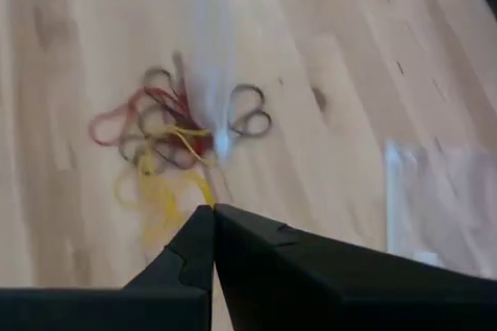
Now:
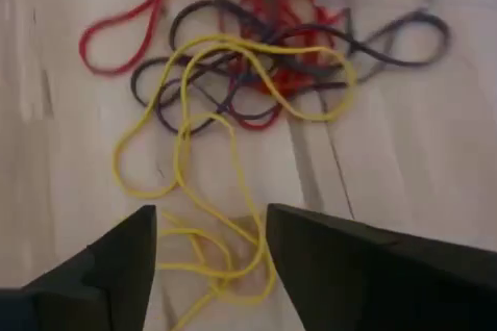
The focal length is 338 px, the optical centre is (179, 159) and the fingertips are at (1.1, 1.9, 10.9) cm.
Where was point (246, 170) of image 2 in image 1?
[182, 190]
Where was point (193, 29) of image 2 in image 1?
[151, 120]
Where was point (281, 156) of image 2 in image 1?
[199, 182]
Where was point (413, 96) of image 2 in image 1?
[257, 150]
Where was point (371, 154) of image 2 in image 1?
[240, 179]
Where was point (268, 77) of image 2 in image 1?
[189, 145]
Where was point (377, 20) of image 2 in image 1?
[239, 114]
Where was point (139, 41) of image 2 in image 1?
[122, 126]
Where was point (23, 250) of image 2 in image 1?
[66, 240]
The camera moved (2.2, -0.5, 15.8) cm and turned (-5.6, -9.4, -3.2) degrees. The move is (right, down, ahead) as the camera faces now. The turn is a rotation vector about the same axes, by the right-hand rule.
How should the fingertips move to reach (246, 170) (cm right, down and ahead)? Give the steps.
Match in image 1: (182, 190)
Lens distortion: small
Without the rotation = (182, 190) rotated by (5.6, 9.4, 3.2) degrees = (237, 159)
Disparity in y = 159 - 170 = -11 px
Pixels from centre = 159 - 159 = 0 px
Depth = (focal length · move down - pixels from centre · move ahead) / disparity = (338 · (-0.5) - 0 · 15.8) / (-11) = (-169 - 0) / (-11) = -169 / (-11) = 15.4 cm
Right of the camera = (x - centre x) · depth / focal length = (246 - 179) · 15.4 / 338 = 3.1 cm
Down from the camera = (y - centre y) · depth / focal length = (170 - 159) · 15.4 / 338 = 0.5 cm
Offset = (right, down, depth) - fingertips = (3.1, 0.5, 15.4) - (1.1, 1.9, 10.9) = (2.0, -1.4, 4.5) cm
Between the fingers? no
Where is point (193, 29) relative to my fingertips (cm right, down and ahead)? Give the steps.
Match in image 1: (151, 120)
Lens distortion: small
Without the rotation = (151, 120) rotated by (5.6, 9.4, 3.2) degrees = (210, 86)
Disparity in y = 86 - 29 = 57 px
Pixels from centre = 86 - 159 = -73 px
Depth = (focal length · move down - pixels from centre · move ahead) / disparity = (338 · (-0.5) - (-73) · 15.8) / 57 = (-169 - (-1153.4)) / 57 = 984.4 / 57 = 17.3 cm
Right of the camera = (x - centre x) · depth / focal length = (193 - 179) · 17.3 / 338 = 0.7 cm
Down from the camera = (y - centre y) · depth / focal length = (29 - 159) · 17.3 / 338 = -6.7 cm
Offset = (right, down, depth) - fingertips = (0.7, -6.7, 17.3) - (1.1, 1.9, 10.9) = (-0.4, -8.6, 6.4) cm
Between the fingers? no
